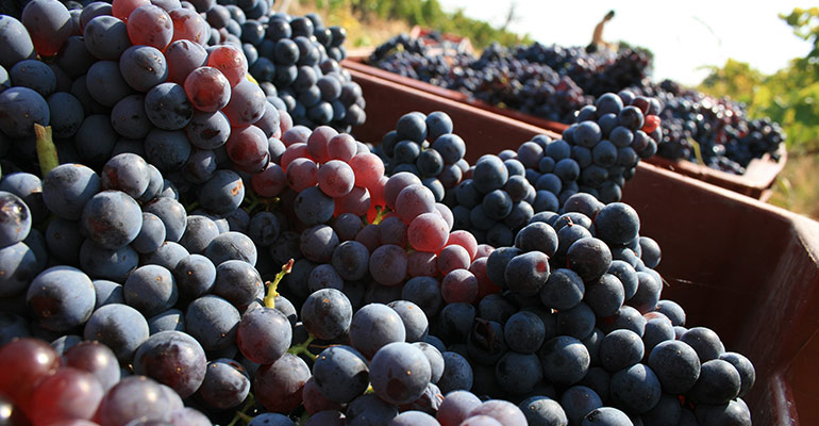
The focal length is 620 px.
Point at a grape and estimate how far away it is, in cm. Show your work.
Position in the image: (172, 361)
Endpoints: (139, 346), (204, 375)
Span in pixels = sqrt((204 - 139)^2 + (375 - 346)^2) = 71 px
True span ≈ 1.8 cm
Depth = focal length * true span / span in pixels = 620 * 1.8 / 71 = 15.7 cm
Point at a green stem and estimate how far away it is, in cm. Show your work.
Position in the image: (45, 149)
Endpoints: (42, 126), (47, 174)
Span in pixels = sqrt((47 - 42)^2 + (174 - 126)^2) = 48 px
True span ≈ 1.3 cm
Depth = focal length * true span / span in pixels = 620 * 1.3 / 48 = 16.8 cm
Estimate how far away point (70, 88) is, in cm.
18.9
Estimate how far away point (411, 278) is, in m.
0.209
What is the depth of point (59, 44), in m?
0.190
